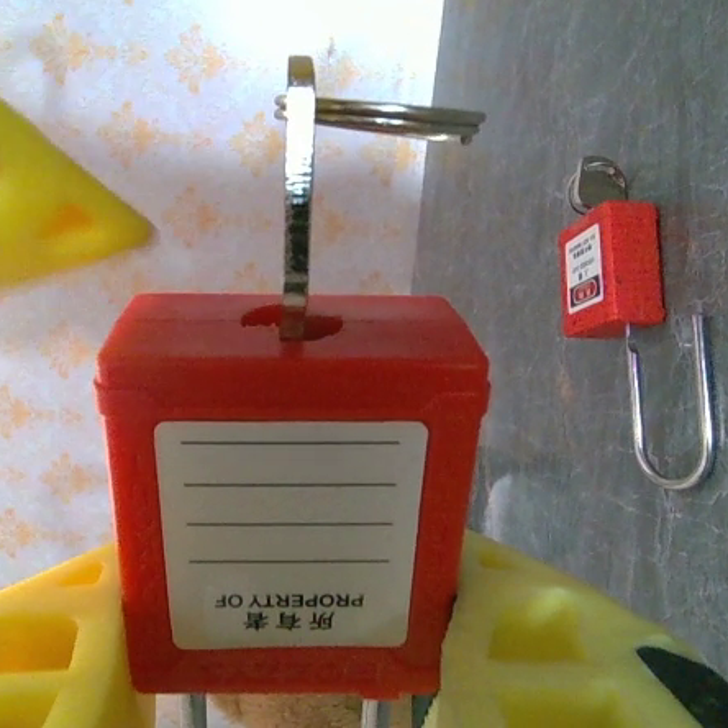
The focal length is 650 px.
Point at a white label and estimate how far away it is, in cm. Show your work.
Pixel: (289, 518)
Opposite edges: (163, 535), (415, 535)
Size in the image = 415 - 163 = 252 px
Actual size ≈ 2.6 cm
Depth = focal length × actual size / size in the image = 650 × 2.6 / 252 = 6.7 cm
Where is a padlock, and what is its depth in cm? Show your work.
Pixel: (294, 433)
Opposite edges: (99, 371), (487, 383)
Size in the image = √((487 - 99)² + (383 - 371)²) = 388 px
Actual size ≈ 3.7 cm
Depth = focal length × actual size / size in the image = 650 × 3.7 / 388 = 6.2 cm
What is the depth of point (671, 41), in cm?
23.4
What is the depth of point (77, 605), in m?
0.073
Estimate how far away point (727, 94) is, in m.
0.204
